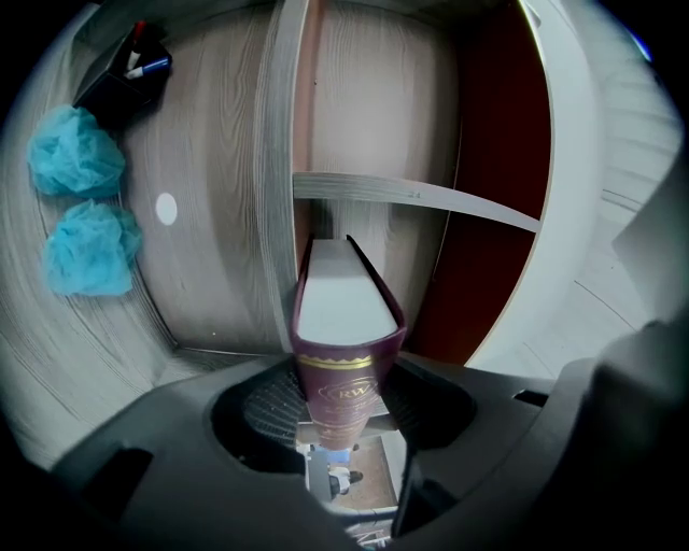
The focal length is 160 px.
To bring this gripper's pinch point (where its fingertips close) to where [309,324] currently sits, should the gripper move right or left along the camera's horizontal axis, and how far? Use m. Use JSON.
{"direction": "left", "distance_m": 0.022}

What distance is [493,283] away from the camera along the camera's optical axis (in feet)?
0.473

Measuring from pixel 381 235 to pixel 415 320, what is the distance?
19.5 centimetres

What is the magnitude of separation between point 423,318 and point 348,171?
27.4cm

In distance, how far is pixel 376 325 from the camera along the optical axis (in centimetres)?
6.2

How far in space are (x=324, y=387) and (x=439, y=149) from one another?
28.7 cm

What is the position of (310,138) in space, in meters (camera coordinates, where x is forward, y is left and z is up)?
(0.158, 0.041, 0.162)

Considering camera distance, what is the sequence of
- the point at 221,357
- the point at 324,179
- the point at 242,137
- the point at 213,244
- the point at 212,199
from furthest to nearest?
1. the point at 221,357
2. the point at 213,244
3. the point at 212,199
4. the point at 242,137
5. the point at 324,179

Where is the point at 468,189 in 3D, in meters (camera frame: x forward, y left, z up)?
(0.170, -0.164, 0.111)

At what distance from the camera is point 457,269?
0.202 meters

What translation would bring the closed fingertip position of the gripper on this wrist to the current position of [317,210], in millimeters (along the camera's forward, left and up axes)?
(86, 43, 134)

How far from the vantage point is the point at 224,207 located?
173 millimetres

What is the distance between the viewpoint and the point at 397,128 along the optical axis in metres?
0.159

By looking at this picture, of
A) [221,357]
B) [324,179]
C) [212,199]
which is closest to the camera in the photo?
[324,179]

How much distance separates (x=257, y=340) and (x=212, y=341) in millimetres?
112

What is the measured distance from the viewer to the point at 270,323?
10.36 inches

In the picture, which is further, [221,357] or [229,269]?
[221,357]

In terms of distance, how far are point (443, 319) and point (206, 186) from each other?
0.388m

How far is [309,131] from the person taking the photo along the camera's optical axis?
0.505ft

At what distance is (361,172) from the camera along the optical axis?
185 mm

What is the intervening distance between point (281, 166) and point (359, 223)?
0.522 feet

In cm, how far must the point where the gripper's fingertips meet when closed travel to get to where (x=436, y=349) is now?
20.9

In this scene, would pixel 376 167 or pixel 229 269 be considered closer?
pixel 376 167

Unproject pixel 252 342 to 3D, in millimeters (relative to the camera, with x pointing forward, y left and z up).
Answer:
(282, 182, -137)

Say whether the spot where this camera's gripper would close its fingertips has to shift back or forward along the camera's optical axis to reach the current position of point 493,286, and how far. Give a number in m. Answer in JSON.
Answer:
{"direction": "forward", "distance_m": 0.034}

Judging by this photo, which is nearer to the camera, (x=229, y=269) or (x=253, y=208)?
(x=253, y=208)

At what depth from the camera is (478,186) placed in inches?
6.03
